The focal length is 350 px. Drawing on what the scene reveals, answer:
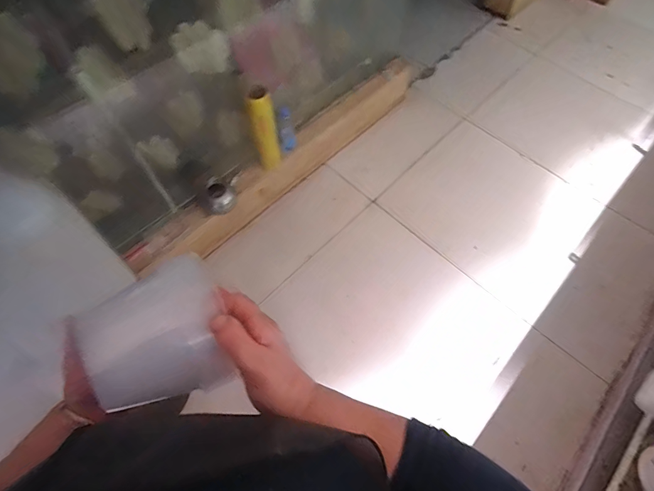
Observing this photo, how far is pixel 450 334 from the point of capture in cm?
148.0

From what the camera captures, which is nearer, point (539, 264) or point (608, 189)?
point (539, 264)

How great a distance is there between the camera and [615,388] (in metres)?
1.299

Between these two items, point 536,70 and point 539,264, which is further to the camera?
point 536,70

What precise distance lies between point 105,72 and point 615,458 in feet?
6.276

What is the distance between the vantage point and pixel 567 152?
6.167ft

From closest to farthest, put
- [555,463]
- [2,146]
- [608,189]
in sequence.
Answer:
[2,146], [555,463], [608,189]

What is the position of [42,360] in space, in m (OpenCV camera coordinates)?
(-0.537, 0.218, 0.668)

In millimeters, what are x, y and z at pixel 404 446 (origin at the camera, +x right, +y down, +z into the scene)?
(70, 180, 318)

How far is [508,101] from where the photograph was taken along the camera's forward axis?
2.028 metres

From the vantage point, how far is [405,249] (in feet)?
5.238

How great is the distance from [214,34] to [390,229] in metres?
1.021

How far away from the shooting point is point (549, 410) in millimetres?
1309

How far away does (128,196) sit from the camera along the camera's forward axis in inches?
50.76

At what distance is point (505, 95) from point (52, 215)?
7.293 feet

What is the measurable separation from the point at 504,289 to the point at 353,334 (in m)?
0.669

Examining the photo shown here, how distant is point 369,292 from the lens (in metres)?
1.562

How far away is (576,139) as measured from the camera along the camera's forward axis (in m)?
1.909

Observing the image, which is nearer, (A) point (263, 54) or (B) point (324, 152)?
(A) point (263, 54)

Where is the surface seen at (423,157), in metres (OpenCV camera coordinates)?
(0.498, -0.455, 1.825)

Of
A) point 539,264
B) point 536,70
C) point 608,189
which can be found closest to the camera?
point 539,264

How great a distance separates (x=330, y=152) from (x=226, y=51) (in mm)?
695

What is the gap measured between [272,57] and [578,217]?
1.554m
